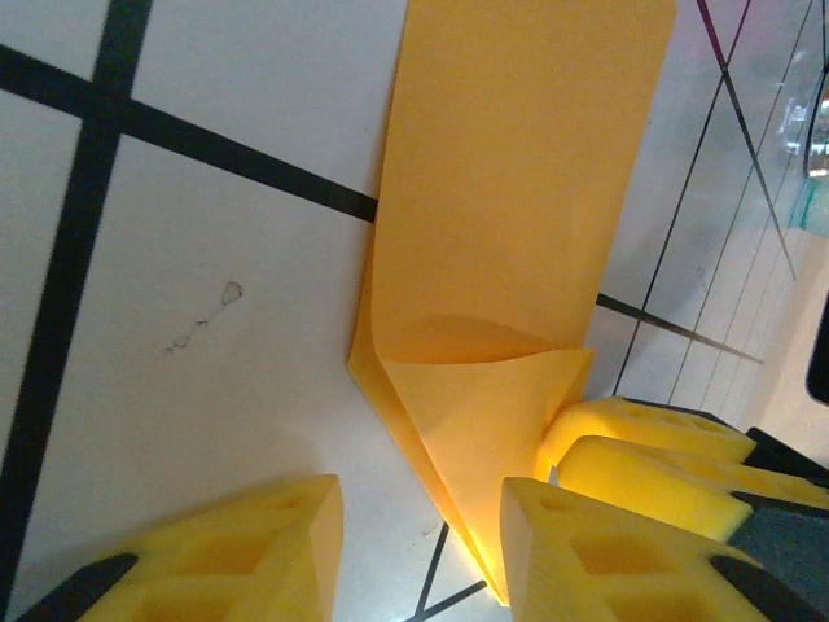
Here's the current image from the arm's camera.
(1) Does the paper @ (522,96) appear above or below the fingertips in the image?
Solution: The paper @ (522,96) appears above the fingertips in the image.
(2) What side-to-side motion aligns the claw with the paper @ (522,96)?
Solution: Estimate: 2.2 cm right.
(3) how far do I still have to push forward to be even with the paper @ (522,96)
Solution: Approximately 4.9 cm.
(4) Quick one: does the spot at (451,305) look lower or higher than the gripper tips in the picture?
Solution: In the picture, the spot at (451,305) appears higher than the gripper tips.
